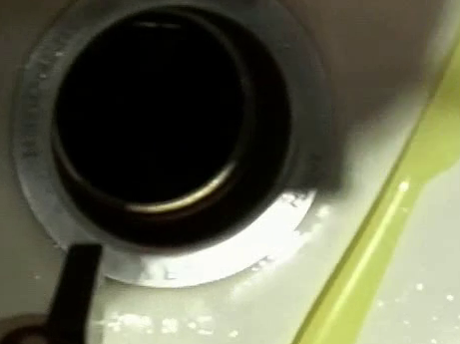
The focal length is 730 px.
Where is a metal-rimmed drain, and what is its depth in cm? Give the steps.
Pixel: (176, 105)
Edges: (13, 126), (331, 126)
Span in the image = 331 - 13 = 318 px
True span ~ 11.2 cm
Depth = focal length * true span / span in the image = 730 * 11.2 / 318 = 25.7 cm
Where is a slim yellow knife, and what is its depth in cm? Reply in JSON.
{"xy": [437, 145], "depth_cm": 27.2}
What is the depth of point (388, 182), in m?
0.27
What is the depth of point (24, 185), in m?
0.24
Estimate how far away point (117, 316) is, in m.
0.27
